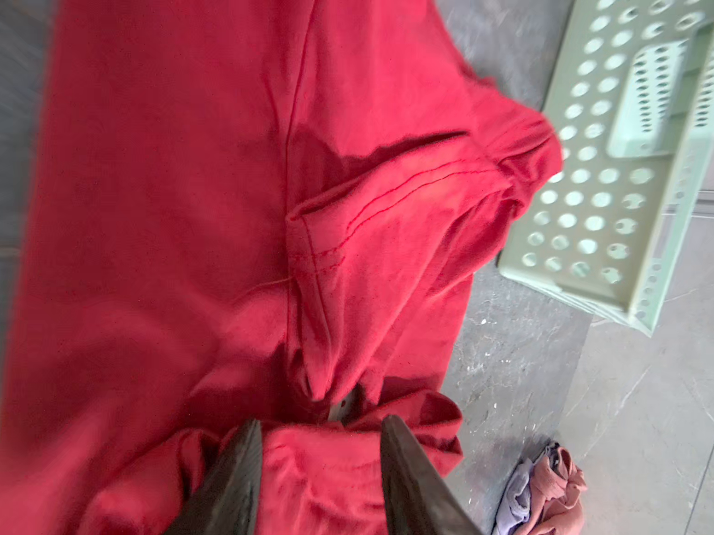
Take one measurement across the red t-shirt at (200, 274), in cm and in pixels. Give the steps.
Physical size ≈ 20.2 cm
Endpoints: (24, 249), (463, 313)
Apparent size = √((463 - 24)² + (313 - 249)²) = 444 px
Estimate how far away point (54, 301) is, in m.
0.08
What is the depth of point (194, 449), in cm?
9.6
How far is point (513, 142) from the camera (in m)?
0.17
